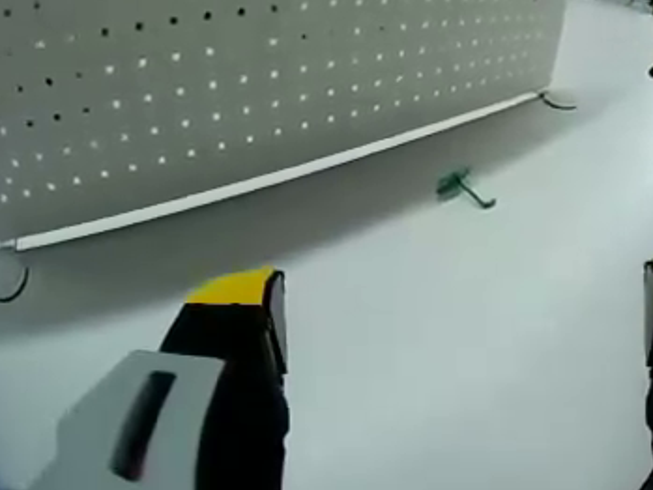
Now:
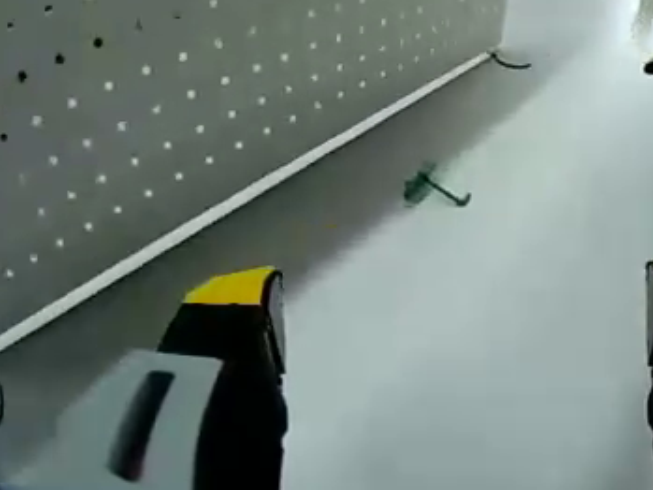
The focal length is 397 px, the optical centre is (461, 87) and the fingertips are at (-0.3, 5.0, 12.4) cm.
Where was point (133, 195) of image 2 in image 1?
[179, 151]
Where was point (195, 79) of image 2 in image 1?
[251, 67]
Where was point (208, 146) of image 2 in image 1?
[251, 127]
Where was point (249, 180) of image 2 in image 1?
[283, 165]
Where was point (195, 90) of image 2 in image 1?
[247, 76]
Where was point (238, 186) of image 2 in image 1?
[272, 167]
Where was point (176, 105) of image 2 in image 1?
[230, 86]
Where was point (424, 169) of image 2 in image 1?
[459, 171]
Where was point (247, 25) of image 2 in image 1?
[310, 31]
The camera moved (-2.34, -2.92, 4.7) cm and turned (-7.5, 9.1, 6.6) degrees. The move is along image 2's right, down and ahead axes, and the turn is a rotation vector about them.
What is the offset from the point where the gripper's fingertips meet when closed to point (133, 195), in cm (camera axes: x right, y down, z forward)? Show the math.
Match in image 1: (179, 151)
Lens distortion: too large to triangulate
Depth ≈ 17.9 cm
Right of the camera ≈ -20.7 cm
Down from the camera ≈ 6.8 cm
Offset = (right, down, depth) − fingertips = (-20.7, 6.8, 17.9) − (-0.3, 5.0, 12.4) = (-20.4, 1.8, 5.5) cm
If I closed now, would that point be between the fingertips? no
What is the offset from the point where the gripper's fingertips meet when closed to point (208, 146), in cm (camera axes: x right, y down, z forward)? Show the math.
Match in image 1: (251, 127)
Lens distortion: too large to triangulate
Depth ≈ 22.6 cm
Right of the camera ≈ -17.0 cm
Down from the camera ≈ 4.0 cm
Offset = (right, down, depth) − fingertips = (-17.0, 4.0, 22.6) − (-0.3, 5.0, 12.4) = (-16.7, -1.0, 10.2) cm
If I closed now, would that point be between the fingertips? no
